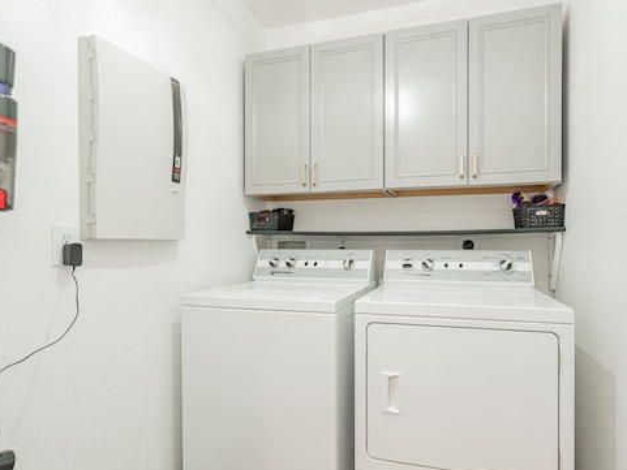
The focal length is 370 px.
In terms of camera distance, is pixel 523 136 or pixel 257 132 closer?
pixel 523 136

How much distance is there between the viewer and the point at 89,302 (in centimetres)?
137

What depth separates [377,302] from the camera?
143 centimetres

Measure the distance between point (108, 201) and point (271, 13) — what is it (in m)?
1.74

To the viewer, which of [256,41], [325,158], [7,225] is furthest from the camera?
[256,41]

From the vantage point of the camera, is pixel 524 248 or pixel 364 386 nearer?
pixel 364 386

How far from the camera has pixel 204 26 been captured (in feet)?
6.55

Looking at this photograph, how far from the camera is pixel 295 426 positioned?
144 centimetres

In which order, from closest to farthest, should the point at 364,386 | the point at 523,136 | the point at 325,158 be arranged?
the point at 364,386 < the point at 523,136 < the point at 325,158

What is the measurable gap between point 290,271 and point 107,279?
3.23 ft

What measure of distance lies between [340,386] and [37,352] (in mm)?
1016

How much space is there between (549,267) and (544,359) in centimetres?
98

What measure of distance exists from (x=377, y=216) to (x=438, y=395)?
1.28 m

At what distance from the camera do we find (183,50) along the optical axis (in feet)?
6.04

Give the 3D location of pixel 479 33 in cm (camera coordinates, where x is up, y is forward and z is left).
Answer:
(102, 182, -84)

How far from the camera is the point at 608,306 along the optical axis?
48.0 inches

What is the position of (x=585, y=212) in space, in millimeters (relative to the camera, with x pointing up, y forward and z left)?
(94, 1459, -1158)

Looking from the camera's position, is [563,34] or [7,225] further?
[563,34]

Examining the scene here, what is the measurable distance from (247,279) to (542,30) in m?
2.08

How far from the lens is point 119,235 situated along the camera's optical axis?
4.61 feet

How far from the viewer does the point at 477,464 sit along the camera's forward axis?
1.24 meters

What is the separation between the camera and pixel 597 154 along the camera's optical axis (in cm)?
133

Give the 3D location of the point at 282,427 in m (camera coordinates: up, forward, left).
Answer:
(-0.77, 1.46, 0.12)
